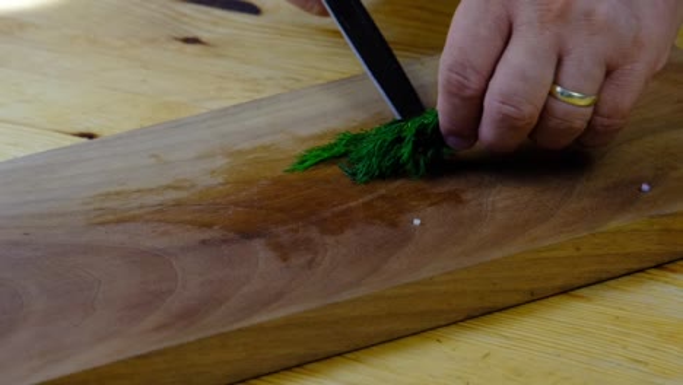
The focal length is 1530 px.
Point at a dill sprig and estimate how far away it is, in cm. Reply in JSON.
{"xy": [383, 150], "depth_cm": 73.4}
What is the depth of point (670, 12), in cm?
70.7
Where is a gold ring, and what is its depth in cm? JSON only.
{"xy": [572, 96], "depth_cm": 69.7}
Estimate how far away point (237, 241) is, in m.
0.687
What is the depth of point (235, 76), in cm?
84.3
